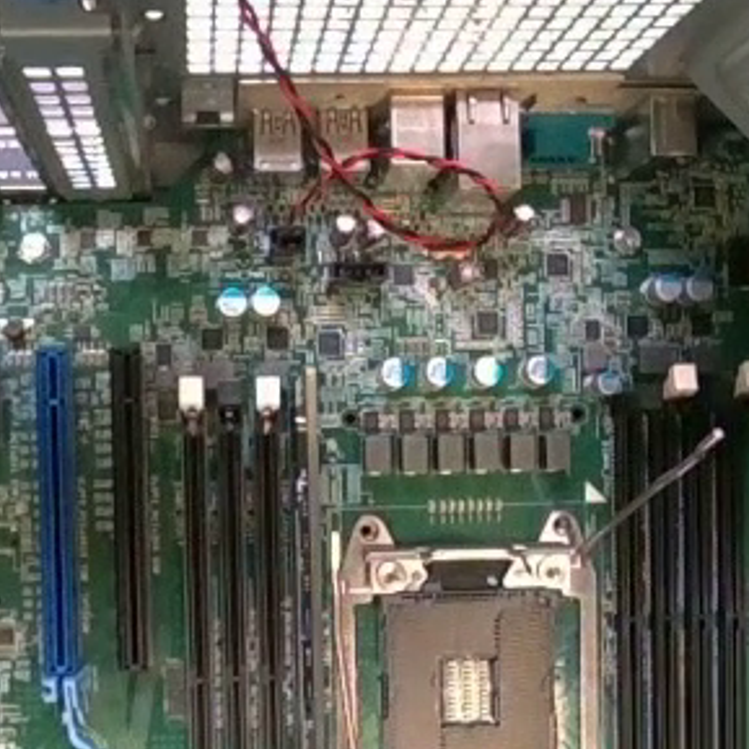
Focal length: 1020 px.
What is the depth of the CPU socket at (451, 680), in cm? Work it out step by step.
True span ~ 7.6 cm
Opposite edges: (341, 682), (598, 678)
Apparent span = sqrt((598 - 341)**2 + (682 - 678)**2) = 257 px
Depth = focal length * true span / apparent span = 1020 * 7.6 / 257 = 30.2 cm
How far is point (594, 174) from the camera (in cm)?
29.5
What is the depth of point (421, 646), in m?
0.29
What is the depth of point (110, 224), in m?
0.29
